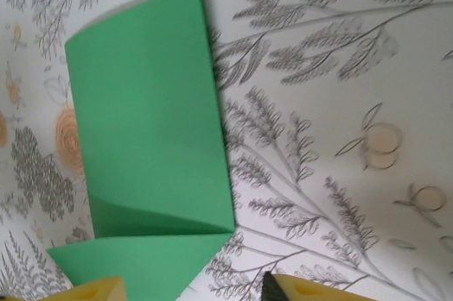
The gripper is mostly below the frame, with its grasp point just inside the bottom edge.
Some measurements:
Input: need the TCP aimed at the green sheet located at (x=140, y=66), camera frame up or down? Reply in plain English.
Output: In the camera picture, the vertical way to aim at the green sheet is up.
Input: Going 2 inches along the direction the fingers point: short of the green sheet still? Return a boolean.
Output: true
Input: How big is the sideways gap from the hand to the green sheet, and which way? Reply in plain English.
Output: Laterally, the green sheet lies away from the gripper tips by 0.9 inches to the left.
